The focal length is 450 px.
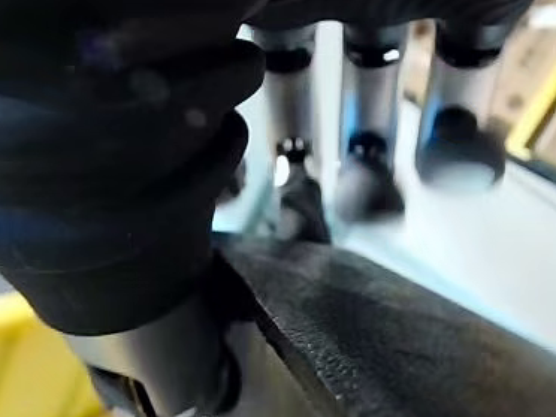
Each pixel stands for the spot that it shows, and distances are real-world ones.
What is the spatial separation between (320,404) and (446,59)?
0.101 meters

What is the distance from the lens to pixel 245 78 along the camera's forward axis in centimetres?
7.0

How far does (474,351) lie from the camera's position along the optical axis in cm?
7.3

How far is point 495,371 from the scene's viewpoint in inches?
2.66

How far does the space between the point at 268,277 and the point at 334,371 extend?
2.8 cm

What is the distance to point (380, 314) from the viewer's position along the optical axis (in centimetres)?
8.2

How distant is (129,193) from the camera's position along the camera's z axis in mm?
69

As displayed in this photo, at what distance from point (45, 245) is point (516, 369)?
74 mm

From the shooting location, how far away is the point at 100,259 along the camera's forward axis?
72 mm

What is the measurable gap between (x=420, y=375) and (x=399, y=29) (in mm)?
92

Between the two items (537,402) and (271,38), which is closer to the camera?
(537,402)

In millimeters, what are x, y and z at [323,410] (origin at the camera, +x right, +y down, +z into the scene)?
(6, 28, 63)

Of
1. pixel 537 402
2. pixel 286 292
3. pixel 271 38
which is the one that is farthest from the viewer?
pixel 271 38

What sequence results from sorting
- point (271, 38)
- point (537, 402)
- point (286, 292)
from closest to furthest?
point (537, 402) → point (286, 292) → point (271, 38)

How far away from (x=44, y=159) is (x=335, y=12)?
63mm

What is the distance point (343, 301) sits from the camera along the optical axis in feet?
0.280

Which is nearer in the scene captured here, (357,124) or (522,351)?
(522,351)

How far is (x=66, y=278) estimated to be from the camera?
0.078 metres

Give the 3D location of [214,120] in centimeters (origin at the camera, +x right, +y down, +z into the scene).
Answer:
(-1.0, -1.3, 7.0)

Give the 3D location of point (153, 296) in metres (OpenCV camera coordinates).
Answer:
(-0.022, 0.016, 0.083)

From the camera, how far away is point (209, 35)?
0.200 feet

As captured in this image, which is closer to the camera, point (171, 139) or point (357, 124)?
point (171, 139)

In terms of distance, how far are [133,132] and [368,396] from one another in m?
0.047
